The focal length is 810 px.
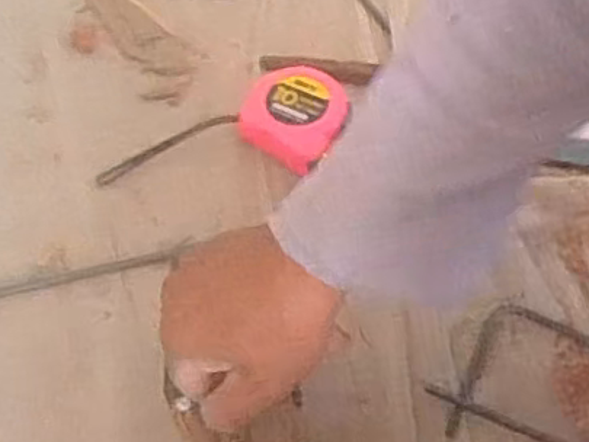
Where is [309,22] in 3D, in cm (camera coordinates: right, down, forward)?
(1.4, -19.4, 78.5)

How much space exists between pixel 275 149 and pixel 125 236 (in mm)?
141

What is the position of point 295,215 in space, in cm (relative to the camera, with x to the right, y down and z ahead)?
(0.1, -0.2, 37.8)

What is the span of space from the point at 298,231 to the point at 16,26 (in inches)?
20.19

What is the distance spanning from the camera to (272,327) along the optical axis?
37.9 cm

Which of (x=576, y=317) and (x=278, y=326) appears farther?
(x=576, y=317)

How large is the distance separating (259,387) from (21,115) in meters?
0.425

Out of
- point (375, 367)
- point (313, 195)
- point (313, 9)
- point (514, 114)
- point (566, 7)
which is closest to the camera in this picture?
point (566, 7)

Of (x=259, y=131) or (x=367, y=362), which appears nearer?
(x=367, y=362)

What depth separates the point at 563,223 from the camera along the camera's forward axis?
2.143ft

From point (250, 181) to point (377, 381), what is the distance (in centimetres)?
19.2

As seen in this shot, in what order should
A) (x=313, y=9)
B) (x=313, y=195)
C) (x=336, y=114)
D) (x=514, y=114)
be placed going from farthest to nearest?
(x=313, y=9) > (x=336, y=114) > (x=313, y=195) > (x=514, y=114)

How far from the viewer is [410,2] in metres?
0.801

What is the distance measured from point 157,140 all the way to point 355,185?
1.235ft

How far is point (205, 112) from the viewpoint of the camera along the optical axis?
723 millimetres

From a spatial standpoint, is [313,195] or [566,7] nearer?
[566,7]

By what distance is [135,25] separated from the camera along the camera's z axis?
0.781 m

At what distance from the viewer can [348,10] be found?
78.9 cm

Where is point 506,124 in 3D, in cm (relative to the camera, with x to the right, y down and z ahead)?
(8.8, -4.0, 33.8)

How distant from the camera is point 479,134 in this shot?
0.338m

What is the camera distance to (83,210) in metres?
0.654

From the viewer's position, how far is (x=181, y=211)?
2.138 ft

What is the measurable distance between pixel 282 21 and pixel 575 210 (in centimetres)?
33.0
